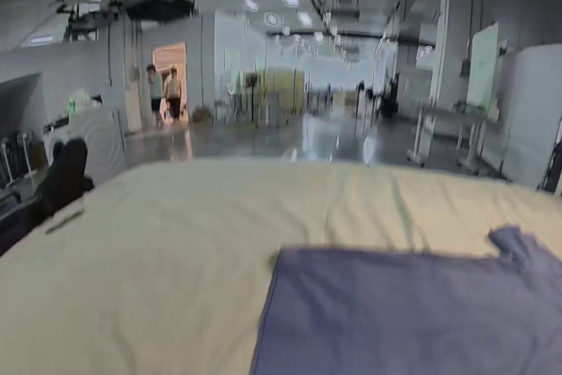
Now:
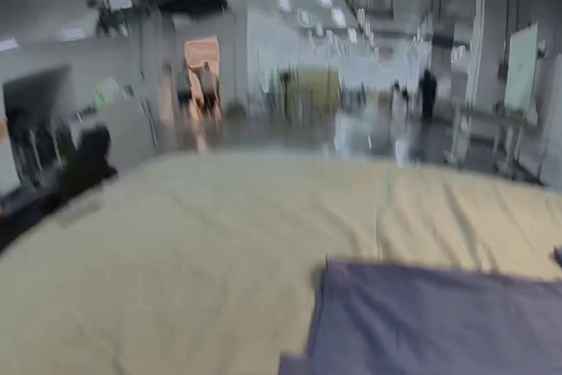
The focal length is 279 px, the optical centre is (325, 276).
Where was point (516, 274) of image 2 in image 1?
[446, 252]
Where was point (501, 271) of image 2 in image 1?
[431, 250]
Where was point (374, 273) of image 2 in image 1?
[319, 256]
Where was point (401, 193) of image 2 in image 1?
[351, 191]
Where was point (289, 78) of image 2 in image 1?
[255, 81]
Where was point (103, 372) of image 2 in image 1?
[103, 345]
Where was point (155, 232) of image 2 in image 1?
[137, 234]
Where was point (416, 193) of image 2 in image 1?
[365, 191]
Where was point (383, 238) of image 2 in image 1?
[329, 228]
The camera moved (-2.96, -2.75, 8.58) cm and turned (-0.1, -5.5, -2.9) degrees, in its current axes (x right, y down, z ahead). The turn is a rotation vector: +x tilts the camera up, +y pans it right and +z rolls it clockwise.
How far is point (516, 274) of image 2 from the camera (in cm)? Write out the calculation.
Same point in image 1: (446, 252)
Lens distortion: too large to triangulate
Depth by eye ≈ 38.5 cm
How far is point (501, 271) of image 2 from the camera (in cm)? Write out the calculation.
Same point in image 1: (431, 250)
Lens distortion: too large to triangulate
Depth by eye ≈ 38.8 cm
